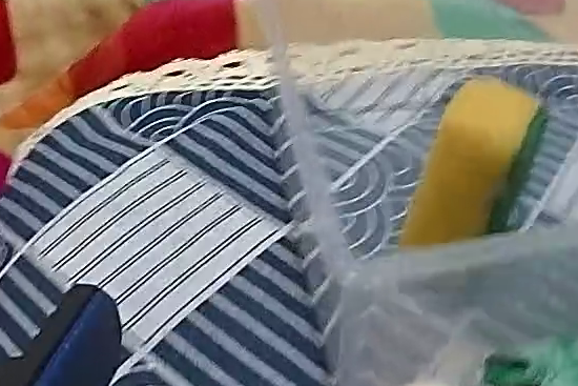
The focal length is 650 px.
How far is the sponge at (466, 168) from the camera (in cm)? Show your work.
Actual size ≈ 3.0 cm
Edge pixels: (429, 155), (520, 188)
Size in pixels = sqrt((520 - 429)^2 + (188 - 155)^2) = 97 px
Depth = focal length * actual size / size in pixels = 650 * 3.0 / 97 = 20.1 cm
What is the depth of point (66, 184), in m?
0.250
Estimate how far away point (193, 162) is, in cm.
26.5
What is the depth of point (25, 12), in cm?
53.4
